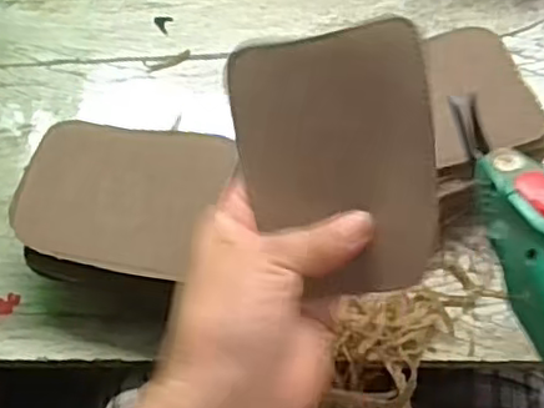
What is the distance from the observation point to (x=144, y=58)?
0.55m

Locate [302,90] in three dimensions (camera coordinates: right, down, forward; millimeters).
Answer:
(14, -50, 334)

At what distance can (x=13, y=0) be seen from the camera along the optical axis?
0.57 meters

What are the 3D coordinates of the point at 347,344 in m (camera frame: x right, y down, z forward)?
(0.041, 0.076, 0.409)

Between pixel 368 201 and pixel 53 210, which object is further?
pixel 53 210

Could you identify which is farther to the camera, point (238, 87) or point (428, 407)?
point (428, 407)

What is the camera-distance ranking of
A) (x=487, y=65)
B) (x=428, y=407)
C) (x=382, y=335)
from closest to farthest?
(x=382, y=335) < (x=487, y=65) < (x=428, y=407)

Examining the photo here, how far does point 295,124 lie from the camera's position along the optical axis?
33.8 centimetres

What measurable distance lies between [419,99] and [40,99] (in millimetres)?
305

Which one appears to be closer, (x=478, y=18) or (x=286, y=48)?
(x=286, y=48)

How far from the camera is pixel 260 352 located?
292mm

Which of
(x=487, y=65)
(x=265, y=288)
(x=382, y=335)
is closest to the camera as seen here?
(x=265, y=288)

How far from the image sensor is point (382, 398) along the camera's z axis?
407 mm

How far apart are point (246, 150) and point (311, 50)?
0.05 meters

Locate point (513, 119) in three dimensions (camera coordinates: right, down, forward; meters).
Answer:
(0.145, -0.051, 0.449)

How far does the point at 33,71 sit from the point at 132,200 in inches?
6.45

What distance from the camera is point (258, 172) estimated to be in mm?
344

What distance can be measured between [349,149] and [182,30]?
0.26 metres

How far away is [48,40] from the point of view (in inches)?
21.80

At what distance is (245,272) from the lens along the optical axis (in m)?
0.30

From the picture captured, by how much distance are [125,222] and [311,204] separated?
134 millimetres

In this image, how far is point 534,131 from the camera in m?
0.44

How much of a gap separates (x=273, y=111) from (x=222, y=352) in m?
0.11
